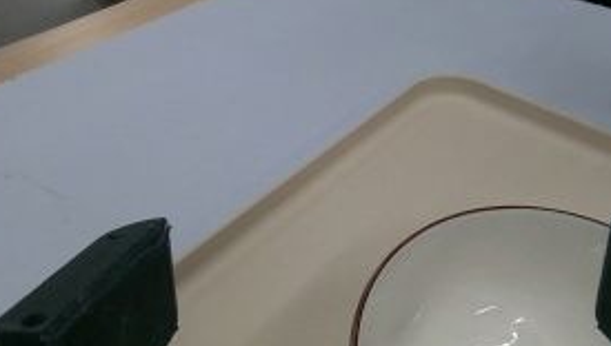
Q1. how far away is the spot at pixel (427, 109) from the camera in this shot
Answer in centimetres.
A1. ~31.2 cm

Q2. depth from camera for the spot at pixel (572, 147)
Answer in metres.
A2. ~0.279 m

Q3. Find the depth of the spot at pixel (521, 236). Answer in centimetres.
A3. ~16.1 cm

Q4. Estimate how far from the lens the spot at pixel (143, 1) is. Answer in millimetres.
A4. ~472 mm

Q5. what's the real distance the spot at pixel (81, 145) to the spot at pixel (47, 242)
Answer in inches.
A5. ~3.0 in

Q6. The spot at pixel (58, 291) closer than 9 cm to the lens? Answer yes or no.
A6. Yes

